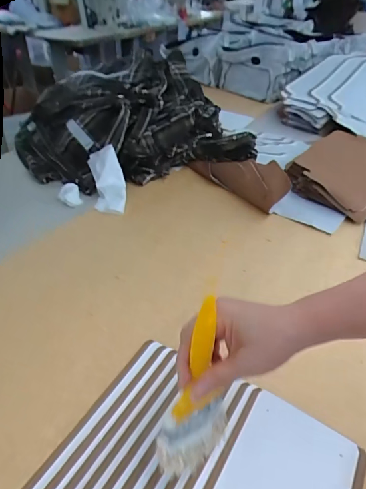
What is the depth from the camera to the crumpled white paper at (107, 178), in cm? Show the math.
Edges: (107, 145), (119, 213)
Real size parallel to the image plane ≈ 15.2 cm
Size in pixels = √((119 - 107)² + (213 - 145)²) = 69 px
Focal length ≈ 370 px
Depth = focal length · real size / size in pixels = 370 · 15.2 / 69 = 81.5 cm
